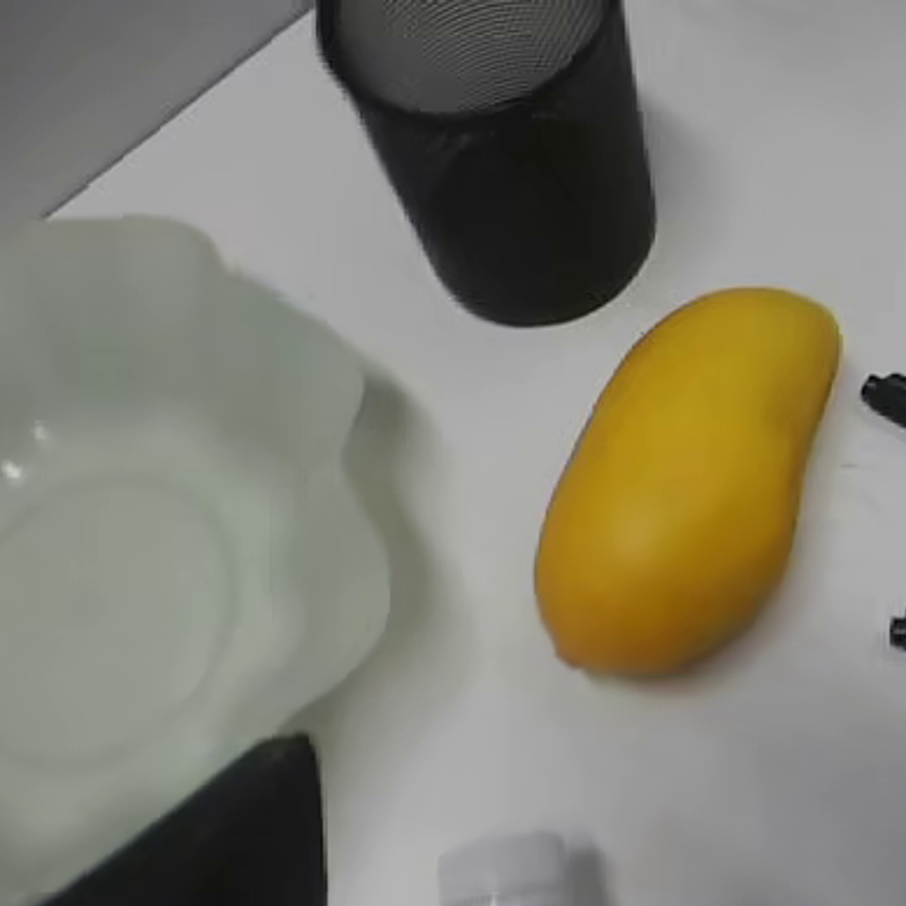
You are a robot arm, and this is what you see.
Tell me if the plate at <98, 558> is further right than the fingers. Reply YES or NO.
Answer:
NO
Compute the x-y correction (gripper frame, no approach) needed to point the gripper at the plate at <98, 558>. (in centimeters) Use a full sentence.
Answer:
The in-plane displacement from the gripper axis to the plate at <98, 558> amounts to 16.4cm to the left and 6.6cm down.
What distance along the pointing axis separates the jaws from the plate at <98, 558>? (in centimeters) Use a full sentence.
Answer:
The plate at <98, 558> lies ahead of the gripper tips, along the gripper axis, by 23.3cm.
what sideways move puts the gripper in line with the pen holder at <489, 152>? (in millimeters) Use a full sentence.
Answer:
The lateral move that lines the hand up with the pen holder at <489, 152> is 34mm to the left.
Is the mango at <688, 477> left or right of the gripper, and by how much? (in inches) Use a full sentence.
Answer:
Lining my fingers up with the mango at <688, 477> takes a sideways move of 0.7in to the right.
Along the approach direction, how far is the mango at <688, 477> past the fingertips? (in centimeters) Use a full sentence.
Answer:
Only counting the approach direction, the mango at <688, 477> is forward of the fingertip plane by 16.9cm.
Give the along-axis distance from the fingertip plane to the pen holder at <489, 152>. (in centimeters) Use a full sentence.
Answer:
Moving straight along its axis, the tool tip reaches the level of the pen holder at <489, 152> after 20.6cm.
